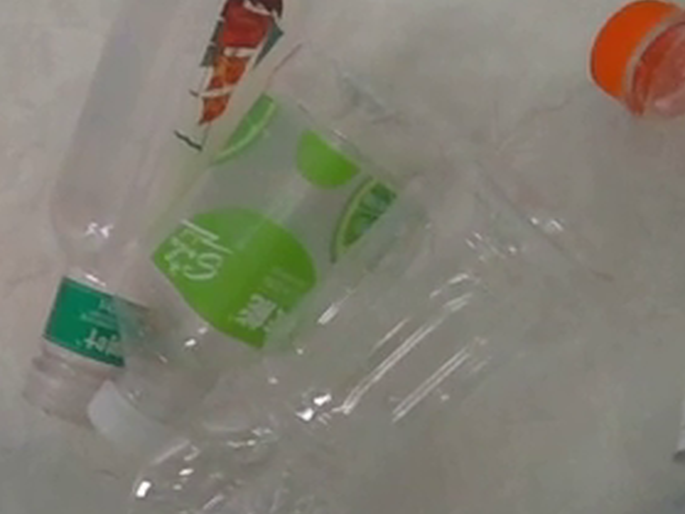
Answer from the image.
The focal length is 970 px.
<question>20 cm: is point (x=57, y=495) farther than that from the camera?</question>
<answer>Yes.</answer>
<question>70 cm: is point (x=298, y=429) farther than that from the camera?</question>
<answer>No.</answer>
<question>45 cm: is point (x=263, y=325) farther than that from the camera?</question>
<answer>No.</answer>
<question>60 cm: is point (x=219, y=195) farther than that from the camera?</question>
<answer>No.</answer>
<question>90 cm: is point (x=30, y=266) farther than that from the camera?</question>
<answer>No.</answer>
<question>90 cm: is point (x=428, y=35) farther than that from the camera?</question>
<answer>No.</answer>
